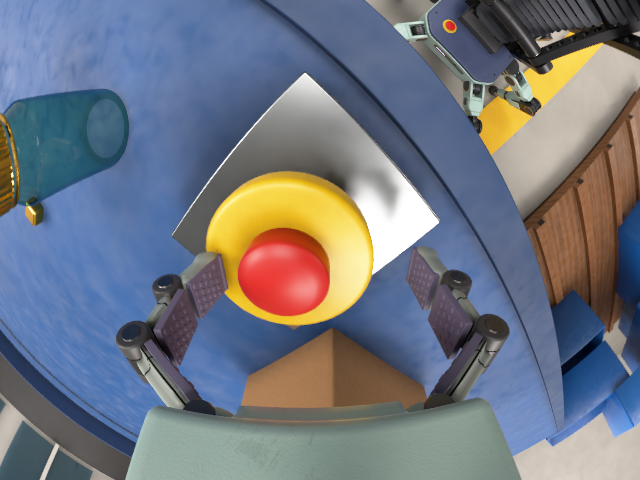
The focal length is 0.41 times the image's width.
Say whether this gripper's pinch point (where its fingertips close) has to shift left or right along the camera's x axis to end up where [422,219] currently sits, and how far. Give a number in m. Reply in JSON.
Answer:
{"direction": "right", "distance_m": 0.072}

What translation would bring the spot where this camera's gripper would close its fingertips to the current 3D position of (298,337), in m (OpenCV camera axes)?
(-0.020, 0.093, 0.133)

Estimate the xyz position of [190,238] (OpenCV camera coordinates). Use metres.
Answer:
(-0.096, -0.001, 0.177)

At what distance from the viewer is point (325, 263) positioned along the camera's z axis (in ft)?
0.384

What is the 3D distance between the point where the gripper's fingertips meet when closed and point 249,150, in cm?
7.8

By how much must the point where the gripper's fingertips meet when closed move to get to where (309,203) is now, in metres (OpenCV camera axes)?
(-0.001, -0.030, -0.025)

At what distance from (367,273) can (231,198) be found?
0.076 metres

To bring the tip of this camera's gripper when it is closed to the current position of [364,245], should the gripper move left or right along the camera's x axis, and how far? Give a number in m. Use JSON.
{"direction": "right", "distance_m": 0.025}

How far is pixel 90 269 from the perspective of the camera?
245 mm

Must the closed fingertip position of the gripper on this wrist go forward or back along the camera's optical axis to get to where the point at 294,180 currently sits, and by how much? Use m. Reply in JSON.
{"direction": "back", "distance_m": 0.027}

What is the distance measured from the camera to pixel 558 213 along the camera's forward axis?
0.957 m

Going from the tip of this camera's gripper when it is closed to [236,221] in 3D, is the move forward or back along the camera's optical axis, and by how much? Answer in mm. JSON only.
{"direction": "back", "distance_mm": 19}

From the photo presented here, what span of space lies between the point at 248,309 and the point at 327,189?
85 mm

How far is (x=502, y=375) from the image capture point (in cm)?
32.6

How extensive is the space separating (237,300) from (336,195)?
8.3 centimetres

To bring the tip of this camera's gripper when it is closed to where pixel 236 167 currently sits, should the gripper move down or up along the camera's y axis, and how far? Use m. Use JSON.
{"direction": "up", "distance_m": 0.058}

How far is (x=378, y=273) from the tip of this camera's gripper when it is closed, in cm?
10.6

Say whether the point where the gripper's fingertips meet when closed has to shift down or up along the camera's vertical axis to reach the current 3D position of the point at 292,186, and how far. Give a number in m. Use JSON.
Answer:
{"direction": "up", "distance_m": 0.037}

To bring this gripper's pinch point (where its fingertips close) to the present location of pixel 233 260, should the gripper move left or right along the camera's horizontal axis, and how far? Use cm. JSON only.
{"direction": "left", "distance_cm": 4.1}

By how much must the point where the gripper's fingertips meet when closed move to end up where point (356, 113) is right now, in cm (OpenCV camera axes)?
(2.9, -10.1, 2.7)
